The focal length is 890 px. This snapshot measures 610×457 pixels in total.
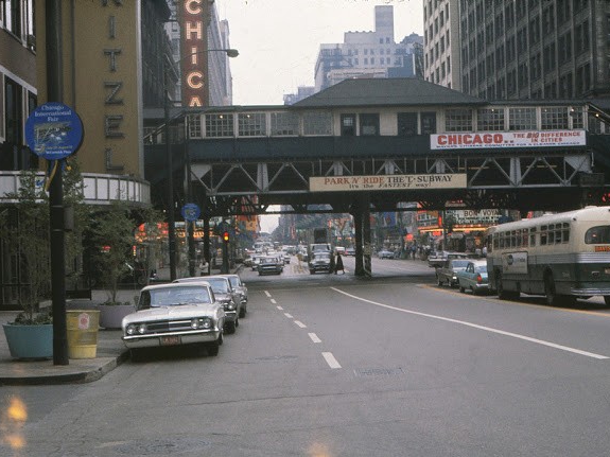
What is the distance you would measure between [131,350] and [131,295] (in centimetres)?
2378

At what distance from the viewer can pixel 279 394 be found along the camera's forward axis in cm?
1150

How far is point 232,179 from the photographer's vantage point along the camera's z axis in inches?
2511

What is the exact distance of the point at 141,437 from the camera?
29.5 ft

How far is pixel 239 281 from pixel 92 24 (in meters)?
22.1

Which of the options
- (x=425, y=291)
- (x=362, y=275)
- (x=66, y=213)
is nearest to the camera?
(x=66, y=213)

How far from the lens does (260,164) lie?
176 feet

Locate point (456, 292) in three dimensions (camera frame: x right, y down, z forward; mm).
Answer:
(7191, 3017, 42320)

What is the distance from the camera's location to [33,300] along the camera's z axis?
16.4 m

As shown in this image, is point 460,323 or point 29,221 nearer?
point 29,221

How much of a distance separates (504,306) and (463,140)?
2593cm

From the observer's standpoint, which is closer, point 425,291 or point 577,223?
point 577,223

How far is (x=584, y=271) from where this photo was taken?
2629 cm

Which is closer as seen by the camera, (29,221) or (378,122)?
(29,221)

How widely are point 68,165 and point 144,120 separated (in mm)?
38712

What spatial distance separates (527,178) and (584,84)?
1620cm

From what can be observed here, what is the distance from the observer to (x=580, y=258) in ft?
86.3

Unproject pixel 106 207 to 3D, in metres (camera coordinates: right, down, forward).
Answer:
(-6.50, -0.69, 29.38)

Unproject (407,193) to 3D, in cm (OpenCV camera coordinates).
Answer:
(730, -248, 6338)

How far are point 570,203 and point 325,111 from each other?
20964 millimetres

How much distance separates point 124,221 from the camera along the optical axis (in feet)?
77.2

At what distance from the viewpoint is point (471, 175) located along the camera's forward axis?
208 feet

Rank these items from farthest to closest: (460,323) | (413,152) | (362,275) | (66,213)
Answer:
(362,275) > (413,152) > (460,323) > (66,213)
